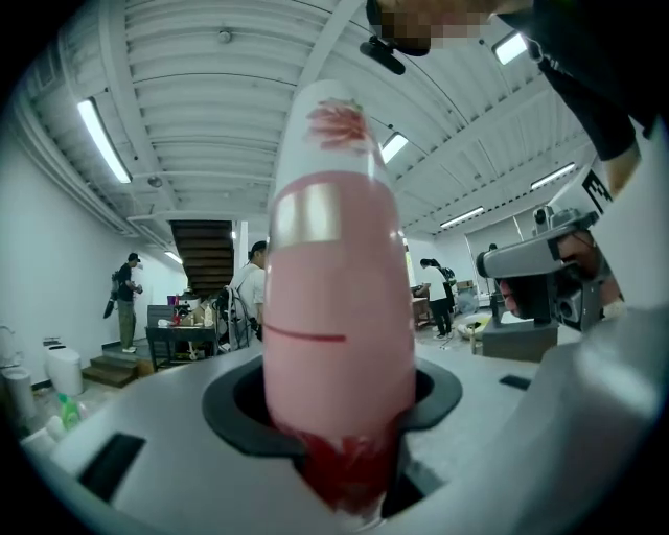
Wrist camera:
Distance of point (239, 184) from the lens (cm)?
Approx. 208.0 cm
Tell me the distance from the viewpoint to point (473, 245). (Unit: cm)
Approx. 401.3 cm
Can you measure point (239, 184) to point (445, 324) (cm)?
Approx. 453.0 cm
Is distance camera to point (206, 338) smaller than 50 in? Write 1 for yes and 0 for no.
0
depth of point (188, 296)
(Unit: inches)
Approx. 99.8 in
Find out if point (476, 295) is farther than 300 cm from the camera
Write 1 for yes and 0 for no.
1
